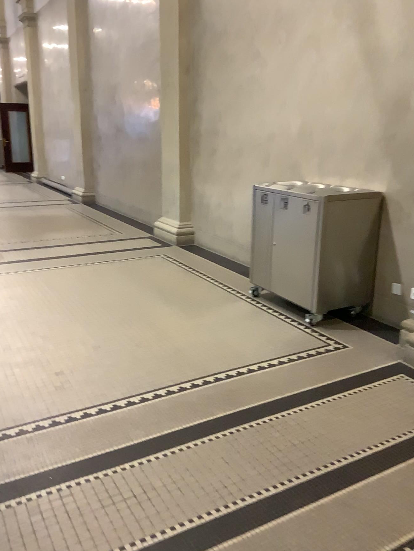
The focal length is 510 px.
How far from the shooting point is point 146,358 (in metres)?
3.32

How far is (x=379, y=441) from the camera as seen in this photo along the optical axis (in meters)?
2.47

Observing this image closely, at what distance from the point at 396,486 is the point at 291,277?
220 centimetres

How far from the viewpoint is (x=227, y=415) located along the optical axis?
2.69 m

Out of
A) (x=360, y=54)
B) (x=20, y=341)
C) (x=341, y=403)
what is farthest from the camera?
(x=360, y=54)

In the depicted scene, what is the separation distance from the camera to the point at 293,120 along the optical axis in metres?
4.60

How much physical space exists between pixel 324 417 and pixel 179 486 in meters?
0.91

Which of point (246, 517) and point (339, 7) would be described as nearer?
point (246, 517)

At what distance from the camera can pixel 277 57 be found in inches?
184

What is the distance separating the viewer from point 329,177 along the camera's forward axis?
4313 mm

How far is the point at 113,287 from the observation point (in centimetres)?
474

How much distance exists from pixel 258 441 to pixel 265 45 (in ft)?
12.5

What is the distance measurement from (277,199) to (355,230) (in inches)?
26.6

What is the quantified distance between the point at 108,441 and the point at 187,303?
1.98m

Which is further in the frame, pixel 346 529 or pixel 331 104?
pixel 331 104

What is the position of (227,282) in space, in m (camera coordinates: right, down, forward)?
(0.20, 0.07, 4.98)

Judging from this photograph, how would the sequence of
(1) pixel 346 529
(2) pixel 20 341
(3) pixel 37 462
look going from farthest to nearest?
(2) pixel 20 341, (3) pixel 37 462, (1) pixel 346 529

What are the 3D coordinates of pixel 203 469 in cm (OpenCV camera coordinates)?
(-1, 86, 225)

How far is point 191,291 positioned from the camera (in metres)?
4.63

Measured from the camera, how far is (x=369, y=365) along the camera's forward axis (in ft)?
10.7

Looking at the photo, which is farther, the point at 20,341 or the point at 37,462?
the point at 20,341

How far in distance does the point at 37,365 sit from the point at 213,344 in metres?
1.17

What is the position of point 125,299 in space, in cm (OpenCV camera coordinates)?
(-71, 21, 443)
